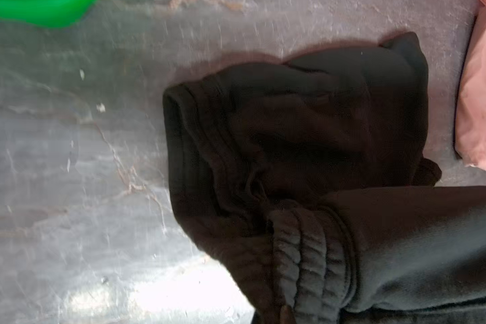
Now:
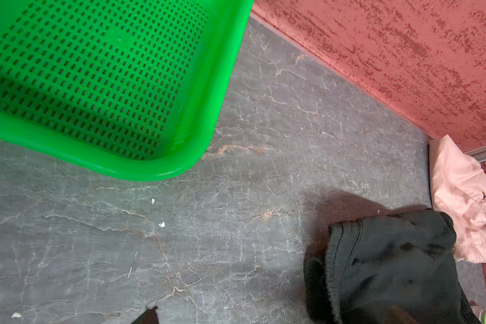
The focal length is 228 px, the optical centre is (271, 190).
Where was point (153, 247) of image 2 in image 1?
[94, 136]
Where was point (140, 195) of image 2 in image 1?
[61, 65]
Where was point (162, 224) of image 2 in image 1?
[101, 107]
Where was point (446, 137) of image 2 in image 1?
out of view
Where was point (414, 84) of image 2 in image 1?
out of view
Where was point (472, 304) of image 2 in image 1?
hidden
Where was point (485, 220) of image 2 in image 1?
out of view
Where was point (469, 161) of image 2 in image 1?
out of view
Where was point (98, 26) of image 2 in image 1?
out of view
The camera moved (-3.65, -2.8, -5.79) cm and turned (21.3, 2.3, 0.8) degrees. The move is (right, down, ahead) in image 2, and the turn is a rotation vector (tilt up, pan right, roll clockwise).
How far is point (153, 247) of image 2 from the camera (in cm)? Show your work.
Same point in image 1: (94, 136)
Lens distortion: small
Corrected for the turn = (94, 136) rotated by (-21.3, -2.3, -0.8) degrees = (82, 224)
Disparity in x = 82 − 153 = -71 px
Pixels from centre = 82 − 271 = -189 px
Depth = (focal length × move right − pixels from centre × move ahead) / disparity = (228 × (-3.65) − (-189) × (-5.79)) / (-71) = (-832.2 − 1094.31) / (-71) = -1926.51 / (-71) = 27.1 cm
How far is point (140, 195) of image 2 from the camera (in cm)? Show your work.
Same point in image 1: (61, 65)
Lens distortion: small, but non-square pixels can throw off triangulation
Depth by eye ≈ 27.2 cm
